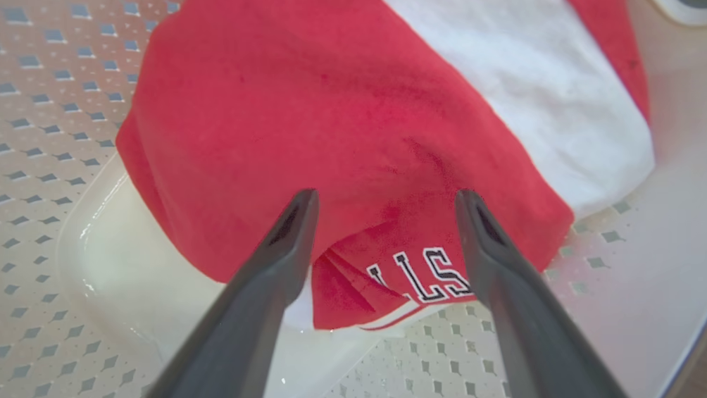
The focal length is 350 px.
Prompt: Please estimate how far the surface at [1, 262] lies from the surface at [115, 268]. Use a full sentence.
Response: Measured in 3D, the distance from the surface at [1, 262] to the surface at [115, 268] is 4.7 centimeters.

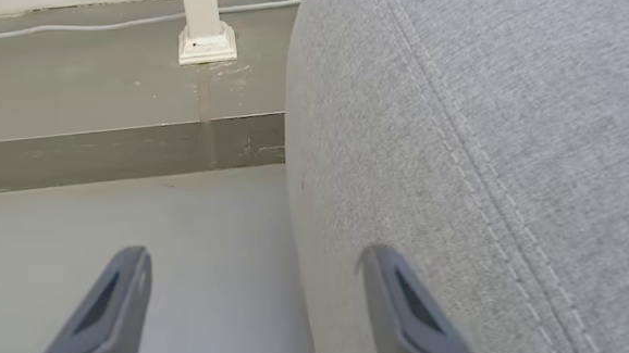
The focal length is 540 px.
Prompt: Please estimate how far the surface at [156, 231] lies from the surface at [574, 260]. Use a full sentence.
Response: Measured in 3D, the distance from the surface at [156, 231] to the surface at [574, 260] is 46.7 centimeters.

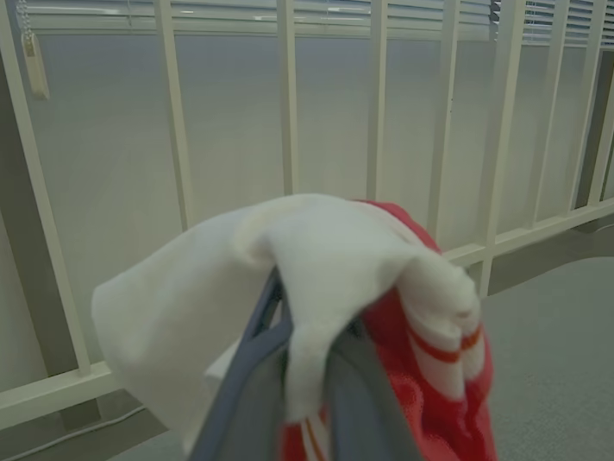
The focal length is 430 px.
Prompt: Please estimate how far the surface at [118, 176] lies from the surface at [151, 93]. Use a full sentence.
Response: Measured in 3D, the distance from the surface at [118, 176] to the surface at [151, 93] is 14.5 centimeters.

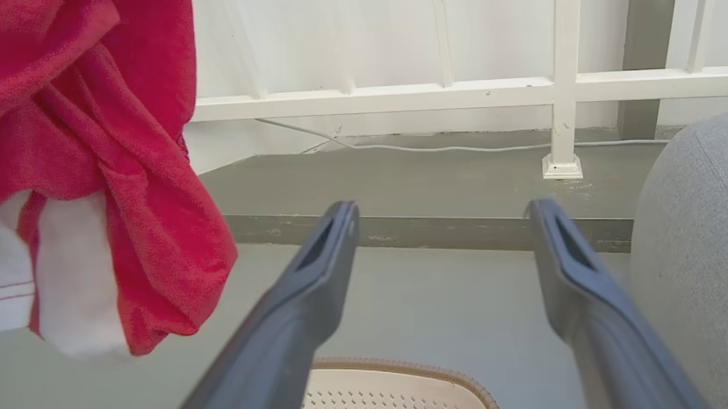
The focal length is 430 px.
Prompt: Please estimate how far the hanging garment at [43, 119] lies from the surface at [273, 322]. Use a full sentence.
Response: Measured in 3D, the distance from the hanging garment at [43, 119] to the surface at [273, 322] is 12.6 centimeters.

